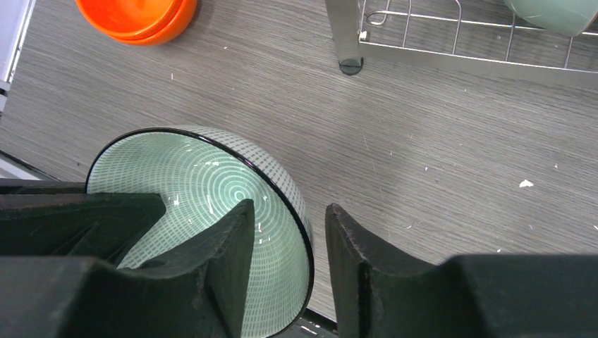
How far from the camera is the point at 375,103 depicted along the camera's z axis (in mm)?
290

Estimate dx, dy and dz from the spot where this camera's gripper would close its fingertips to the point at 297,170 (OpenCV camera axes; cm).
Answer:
(0.6, -2.1, 15.8)

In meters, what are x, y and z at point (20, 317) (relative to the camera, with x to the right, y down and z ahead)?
(-0.027, 0.014, 0.030)

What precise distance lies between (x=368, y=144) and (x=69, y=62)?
37.1 centimetres

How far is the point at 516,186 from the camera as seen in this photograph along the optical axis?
0.866 ft

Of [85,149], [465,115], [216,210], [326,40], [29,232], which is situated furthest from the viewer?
[85,149]

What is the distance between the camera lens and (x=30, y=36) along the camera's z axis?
0.38 metres

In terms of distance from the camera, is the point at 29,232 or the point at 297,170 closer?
the point at 29,232

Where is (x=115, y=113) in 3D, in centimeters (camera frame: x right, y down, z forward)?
(-21.1, -6.9, 35.5)

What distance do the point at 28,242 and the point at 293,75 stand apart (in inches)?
9.85

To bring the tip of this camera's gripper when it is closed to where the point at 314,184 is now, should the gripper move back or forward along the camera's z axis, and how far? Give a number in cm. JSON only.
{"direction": "forward", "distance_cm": 15.4}

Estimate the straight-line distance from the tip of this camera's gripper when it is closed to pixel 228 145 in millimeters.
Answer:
48

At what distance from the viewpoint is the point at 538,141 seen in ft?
0.85

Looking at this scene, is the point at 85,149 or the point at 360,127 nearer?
the point at 360,127

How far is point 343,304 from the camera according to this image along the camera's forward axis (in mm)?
91

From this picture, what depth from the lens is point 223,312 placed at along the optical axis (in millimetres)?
82

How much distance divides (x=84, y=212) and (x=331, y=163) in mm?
213

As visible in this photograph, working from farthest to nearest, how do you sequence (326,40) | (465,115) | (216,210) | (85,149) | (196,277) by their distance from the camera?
(85,149)
(326,40)
(465,115)
(216,210)
(196,277)

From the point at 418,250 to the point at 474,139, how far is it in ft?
0.37

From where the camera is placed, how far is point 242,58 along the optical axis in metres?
0.32

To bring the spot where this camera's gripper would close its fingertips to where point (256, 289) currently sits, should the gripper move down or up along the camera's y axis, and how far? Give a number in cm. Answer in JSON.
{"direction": "down", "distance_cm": 4.3}

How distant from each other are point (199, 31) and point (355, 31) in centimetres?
19.4

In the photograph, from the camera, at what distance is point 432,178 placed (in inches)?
11.00

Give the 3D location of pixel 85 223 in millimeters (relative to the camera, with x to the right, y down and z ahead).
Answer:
(-92, 22, 133)

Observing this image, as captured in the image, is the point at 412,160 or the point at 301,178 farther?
the point at 301,178

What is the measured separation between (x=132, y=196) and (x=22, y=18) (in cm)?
41.2

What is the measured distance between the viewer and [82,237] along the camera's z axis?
134 mm
